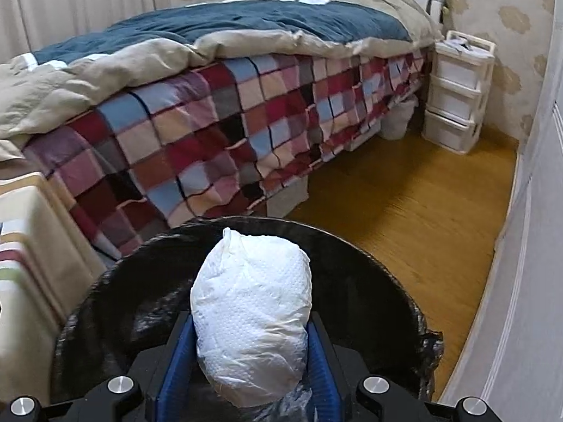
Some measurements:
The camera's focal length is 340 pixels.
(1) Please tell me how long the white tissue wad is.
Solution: Around 2.4 in.
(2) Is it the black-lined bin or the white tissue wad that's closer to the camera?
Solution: The white tissue wad.
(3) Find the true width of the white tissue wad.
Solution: Around 1.5 in.
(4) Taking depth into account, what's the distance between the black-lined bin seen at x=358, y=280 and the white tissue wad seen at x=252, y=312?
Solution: Around 7.4 in.
